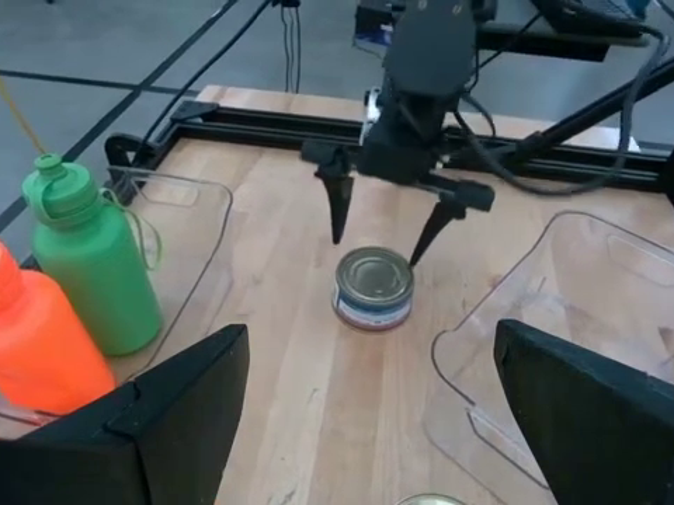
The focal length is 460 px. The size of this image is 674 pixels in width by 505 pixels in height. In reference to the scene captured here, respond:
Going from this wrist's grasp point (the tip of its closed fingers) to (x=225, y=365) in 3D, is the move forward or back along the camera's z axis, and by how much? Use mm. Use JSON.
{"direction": "back", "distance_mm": 21}

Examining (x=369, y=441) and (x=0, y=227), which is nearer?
(x=369, y=441)

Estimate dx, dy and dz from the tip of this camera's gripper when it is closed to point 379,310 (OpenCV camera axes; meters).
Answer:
(0.033, 0.036, 0.331)

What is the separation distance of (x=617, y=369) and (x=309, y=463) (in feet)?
1.094

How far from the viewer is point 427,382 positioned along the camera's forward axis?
42.1 cm

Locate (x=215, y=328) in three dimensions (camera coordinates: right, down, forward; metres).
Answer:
(-0.122, 0.077, 0.453)

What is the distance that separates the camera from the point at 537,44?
0.945 metres

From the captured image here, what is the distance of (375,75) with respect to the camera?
8.836 ft

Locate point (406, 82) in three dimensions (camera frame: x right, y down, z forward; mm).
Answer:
(50, -124, 331)

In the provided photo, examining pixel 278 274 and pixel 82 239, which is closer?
pixel 82 239

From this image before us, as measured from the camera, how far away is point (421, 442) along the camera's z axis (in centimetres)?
38.1

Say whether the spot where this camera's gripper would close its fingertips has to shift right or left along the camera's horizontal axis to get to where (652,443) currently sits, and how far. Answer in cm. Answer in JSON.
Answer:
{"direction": "right", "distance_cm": 3.4}

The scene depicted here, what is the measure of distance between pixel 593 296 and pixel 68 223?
0.513 meters

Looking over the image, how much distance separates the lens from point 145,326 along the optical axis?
419 mm

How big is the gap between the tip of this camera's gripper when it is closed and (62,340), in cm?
29.6

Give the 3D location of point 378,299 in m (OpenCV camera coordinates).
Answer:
(0.039, 0.045, 0.436)

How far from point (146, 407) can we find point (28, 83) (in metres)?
3.108

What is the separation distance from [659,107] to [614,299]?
2.338 m

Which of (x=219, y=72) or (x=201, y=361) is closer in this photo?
(x=201, y=361)

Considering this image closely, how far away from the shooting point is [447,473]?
0.364 m

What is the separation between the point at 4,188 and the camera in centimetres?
185.6

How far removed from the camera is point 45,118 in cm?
225.4

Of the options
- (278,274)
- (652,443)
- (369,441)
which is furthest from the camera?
(278,274)

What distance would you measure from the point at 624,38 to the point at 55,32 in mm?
3389

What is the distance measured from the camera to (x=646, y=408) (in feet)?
0.205

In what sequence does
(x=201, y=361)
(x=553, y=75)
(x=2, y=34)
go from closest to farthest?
(x=201, y=361) < (x=553, y=75) < (x=2, y=34)

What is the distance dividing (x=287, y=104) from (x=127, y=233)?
0.469m
